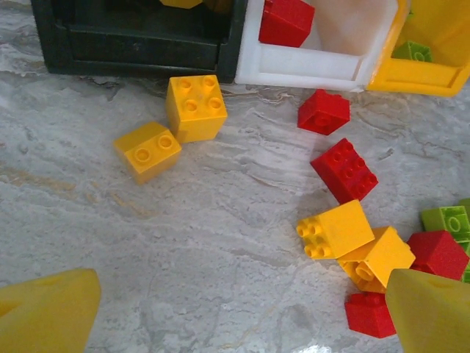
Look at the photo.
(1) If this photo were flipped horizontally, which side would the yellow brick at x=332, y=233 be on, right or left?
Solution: left
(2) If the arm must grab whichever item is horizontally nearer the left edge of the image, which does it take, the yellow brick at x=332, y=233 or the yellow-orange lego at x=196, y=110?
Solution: the yellow-orange lego
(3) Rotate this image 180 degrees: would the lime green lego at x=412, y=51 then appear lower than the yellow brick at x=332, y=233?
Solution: yes
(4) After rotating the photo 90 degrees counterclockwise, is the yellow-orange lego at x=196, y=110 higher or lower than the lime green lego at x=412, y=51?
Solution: lower
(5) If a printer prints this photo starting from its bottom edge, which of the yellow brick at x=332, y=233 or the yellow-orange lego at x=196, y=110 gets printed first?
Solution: the yellow brick
